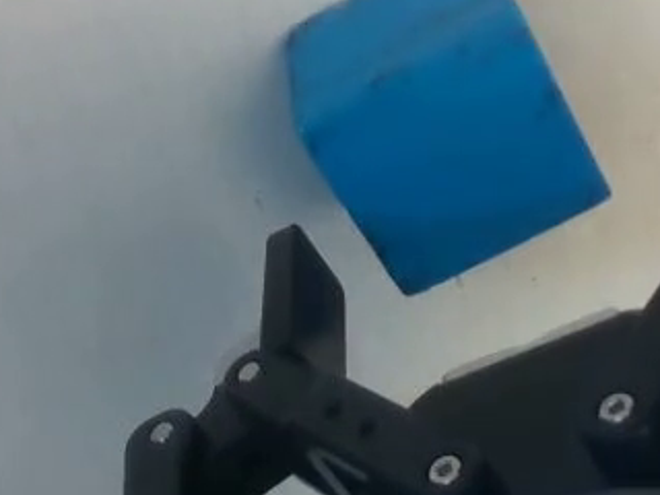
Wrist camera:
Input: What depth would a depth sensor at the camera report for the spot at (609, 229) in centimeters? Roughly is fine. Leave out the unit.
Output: 33
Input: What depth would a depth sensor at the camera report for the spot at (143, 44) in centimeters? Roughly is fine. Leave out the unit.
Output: 29
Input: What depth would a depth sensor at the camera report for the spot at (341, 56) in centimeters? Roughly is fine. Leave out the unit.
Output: 26
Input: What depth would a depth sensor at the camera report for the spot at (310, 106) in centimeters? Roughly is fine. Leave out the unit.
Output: 25
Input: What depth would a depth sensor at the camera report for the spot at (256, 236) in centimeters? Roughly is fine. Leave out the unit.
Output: 32
